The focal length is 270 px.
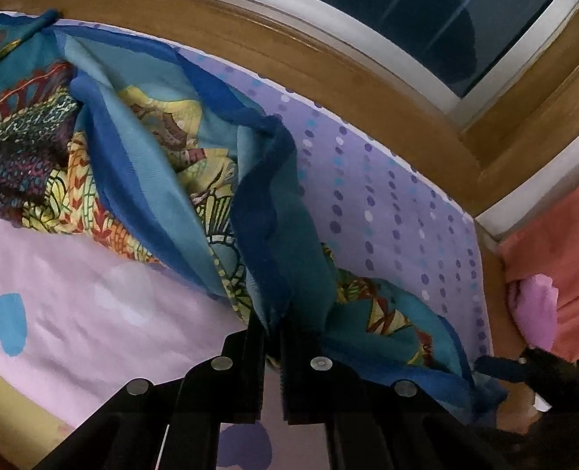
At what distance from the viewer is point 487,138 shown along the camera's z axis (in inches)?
13.92

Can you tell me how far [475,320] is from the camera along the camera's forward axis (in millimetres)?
285

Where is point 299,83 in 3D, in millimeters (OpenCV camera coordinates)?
(16, -204, 325)

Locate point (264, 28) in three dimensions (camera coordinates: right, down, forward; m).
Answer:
(-0.027, -0.265, 0.272)

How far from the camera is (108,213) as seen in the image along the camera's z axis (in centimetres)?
14.0

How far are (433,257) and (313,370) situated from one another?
28.0cm

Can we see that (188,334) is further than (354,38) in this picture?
No

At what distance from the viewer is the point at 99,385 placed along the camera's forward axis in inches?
4.50

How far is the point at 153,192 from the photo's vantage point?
152mm

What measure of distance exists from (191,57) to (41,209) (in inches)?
10.15

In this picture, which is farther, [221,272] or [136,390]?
[221,272]

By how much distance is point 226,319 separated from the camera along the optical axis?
0.554ft

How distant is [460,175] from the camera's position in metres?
0.38

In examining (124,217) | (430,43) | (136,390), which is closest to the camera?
(136,390)

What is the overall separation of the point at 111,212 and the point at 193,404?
0.13 meters

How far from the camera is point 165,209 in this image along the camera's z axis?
5.97 inches

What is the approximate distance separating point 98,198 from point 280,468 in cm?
21.4

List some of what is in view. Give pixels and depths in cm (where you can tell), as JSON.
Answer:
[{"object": "wooden ledge", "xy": [317, 54], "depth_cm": 29.2}, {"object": "orange-red cloth", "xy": [573, 225]}, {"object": "pink-and-purple bedsheet", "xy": [66, 296], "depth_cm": 12.9}, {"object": "blue-bordered cloth", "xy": [132, 150], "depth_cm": 15.3}]
